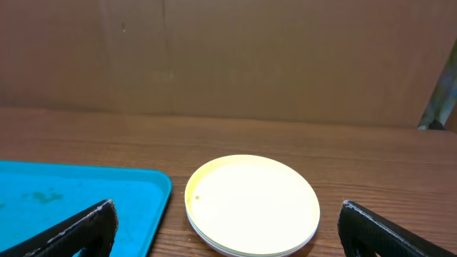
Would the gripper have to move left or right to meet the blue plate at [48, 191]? Should be left.
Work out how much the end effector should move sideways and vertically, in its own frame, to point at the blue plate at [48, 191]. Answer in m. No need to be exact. Shift 0.28 meters to the left and 0.17 meters down.
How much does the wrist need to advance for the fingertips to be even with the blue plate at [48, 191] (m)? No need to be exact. The blue plate at [48, 191]: 0.21 meters.
